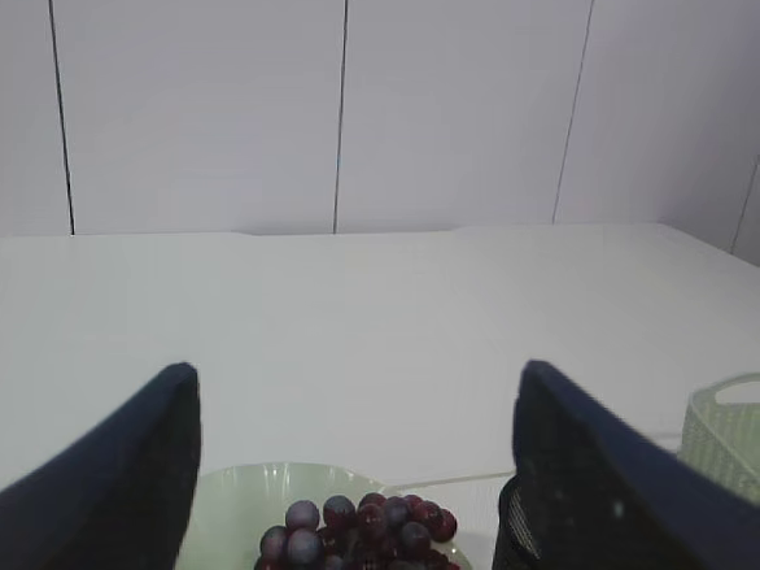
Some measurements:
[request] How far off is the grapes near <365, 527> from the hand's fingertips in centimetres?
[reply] That's about 26.4 centimeters.
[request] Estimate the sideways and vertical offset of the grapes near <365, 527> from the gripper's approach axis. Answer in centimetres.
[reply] Go 0.7 centimeters to the right and 20.2 centimeters down.
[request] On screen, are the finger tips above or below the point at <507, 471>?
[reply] The finger tips appear above the point at <507, 471> in the photo.
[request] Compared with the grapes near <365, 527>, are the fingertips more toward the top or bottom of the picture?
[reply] The fingertips are closer to the top edge than the grapes near <365, 527>.
